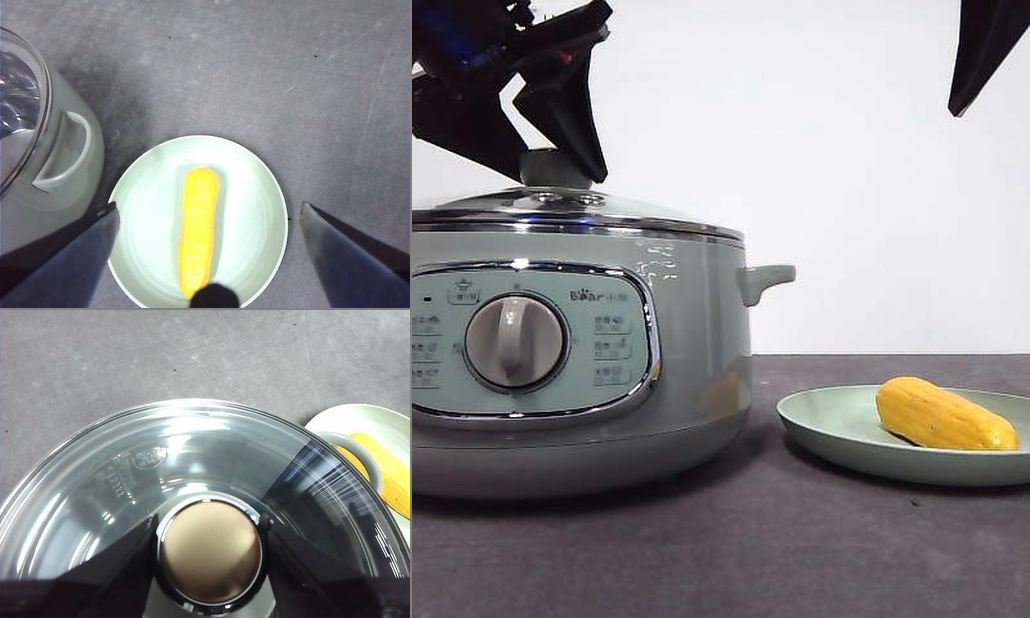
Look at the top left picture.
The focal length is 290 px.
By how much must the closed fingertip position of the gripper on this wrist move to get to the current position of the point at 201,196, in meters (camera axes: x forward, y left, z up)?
(0.173, 0.008, -0.020)

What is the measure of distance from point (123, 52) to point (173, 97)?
121mm

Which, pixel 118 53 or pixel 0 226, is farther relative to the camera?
pixel 118 53

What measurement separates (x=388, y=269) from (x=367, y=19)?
481mm

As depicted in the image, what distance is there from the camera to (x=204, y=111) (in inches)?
15.75

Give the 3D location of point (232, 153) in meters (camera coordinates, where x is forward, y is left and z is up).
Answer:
(0.350, -0.027, 0.000)

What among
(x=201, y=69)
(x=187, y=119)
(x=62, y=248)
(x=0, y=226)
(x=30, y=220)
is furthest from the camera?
(x=201, y=69)

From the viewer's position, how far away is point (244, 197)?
341 millimetres

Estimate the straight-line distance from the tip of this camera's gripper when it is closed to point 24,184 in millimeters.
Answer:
181

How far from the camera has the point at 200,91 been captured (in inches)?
16.30

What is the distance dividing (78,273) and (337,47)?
450 millimetres

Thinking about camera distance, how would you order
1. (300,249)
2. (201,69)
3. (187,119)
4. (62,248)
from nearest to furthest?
1. (62,248)
2. (300,249)
3. (187,119)
4. (201,69)

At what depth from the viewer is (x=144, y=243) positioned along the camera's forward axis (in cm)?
32.7

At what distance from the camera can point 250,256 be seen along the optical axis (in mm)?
315

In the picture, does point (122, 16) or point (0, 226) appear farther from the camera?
point (122, 16)

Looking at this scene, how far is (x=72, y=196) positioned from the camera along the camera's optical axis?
0.951ft

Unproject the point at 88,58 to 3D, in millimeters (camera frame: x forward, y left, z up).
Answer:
(455, 191, 149)

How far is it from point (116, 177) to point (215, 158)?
0.423ft

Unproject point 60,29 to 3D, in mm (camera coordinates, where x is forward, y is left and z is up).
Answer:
(487, 252, 207)

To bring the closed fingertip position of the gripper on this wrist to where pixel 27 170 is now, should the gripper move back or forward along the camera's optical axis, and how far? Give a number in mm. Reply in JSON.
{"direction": "forward", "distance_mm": 100}

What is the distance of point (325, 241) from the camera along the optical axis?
109 millimetres

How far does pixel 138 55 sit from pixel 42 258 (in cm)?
41.7

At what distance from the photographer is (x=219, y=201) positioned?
1.123 ft

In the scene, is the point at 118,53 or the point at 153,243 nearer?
the point at 153,243

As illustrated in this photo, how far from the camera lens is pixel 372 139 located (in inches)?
14.31

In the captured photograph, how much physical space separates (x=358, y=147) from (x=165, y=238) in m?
0.259

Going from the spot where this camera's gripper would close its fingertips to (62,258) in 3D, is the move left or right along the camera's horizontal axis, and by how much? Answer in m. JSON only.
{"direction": "left", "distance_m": 0.044}
